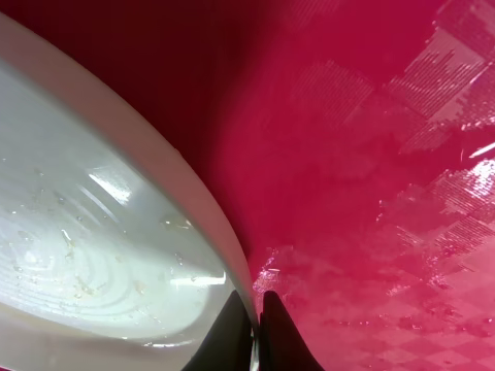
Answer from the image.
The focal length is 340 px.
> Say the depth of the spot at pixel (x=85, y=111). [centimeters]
6.9
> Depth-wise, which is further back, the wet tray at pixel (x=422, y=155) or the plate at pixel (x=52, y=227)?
plate
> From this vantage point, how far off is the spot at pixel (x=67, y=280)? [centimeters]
12.6
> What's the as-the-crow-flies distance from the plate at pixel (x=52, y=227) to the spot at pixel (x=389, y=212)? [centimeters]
9.8
